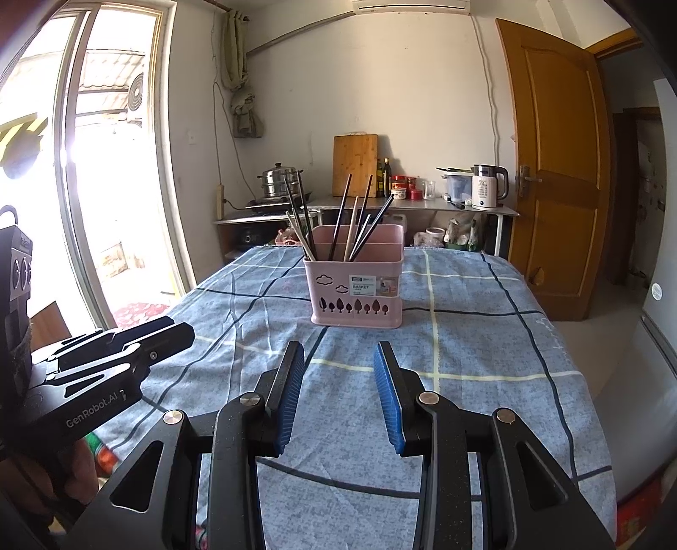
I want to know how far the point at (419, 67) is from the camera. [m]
1.23
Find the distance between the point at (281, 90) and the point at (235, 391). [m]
2.04
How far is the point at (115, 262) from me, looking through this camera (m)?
2.97
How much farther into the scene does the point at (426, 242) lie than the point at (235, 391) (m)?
1.29
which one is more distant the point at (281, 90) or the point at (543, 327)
point at (281, 90)
